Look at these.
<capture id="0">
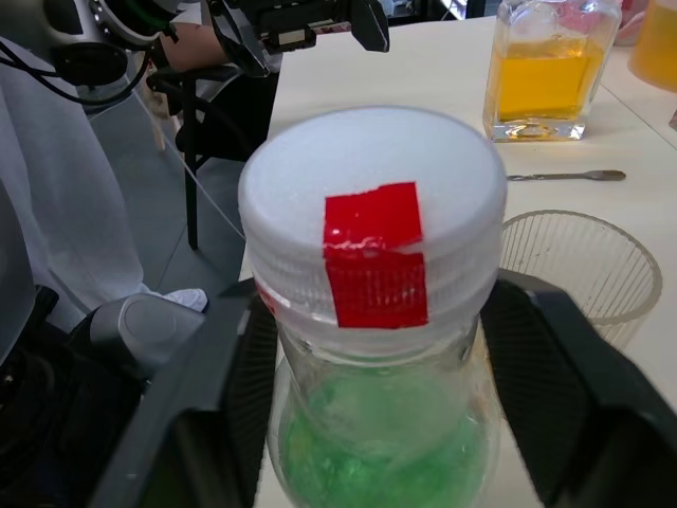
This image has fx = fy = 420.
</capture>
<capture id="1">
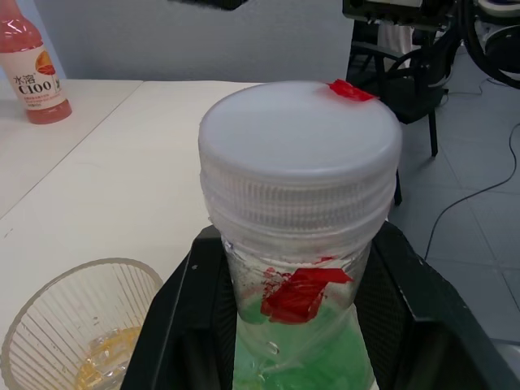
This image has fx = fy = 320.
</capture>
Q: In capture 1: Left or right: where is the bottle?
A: left
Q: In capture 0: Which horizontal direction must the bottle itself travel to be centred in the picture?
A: left
